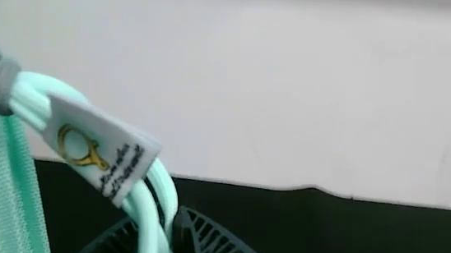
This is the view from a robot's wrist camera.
the small tag max extent (centimeters) = 3.1
the small tag z-depth (centimeters) = 9.8
